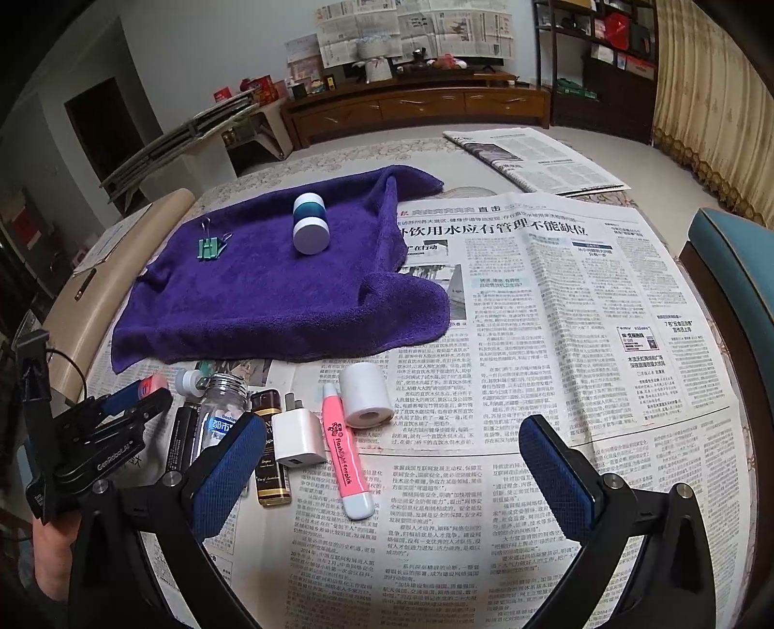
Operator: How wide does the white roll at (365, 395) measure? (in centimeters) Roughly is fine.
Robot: 3cm
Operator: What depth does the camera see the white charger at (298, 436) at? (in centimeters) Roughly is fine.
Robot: 16cm
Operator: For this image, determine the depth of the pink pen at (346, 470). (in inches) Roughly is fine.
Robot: 6in
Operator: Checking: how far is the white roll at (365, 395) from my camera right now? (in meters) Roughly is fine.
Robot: 0.16m
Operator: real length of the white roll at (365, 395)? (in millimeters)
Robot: 40mm
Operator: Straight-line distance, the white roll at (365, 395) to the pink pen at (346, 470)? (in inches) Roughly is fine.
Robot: 2in
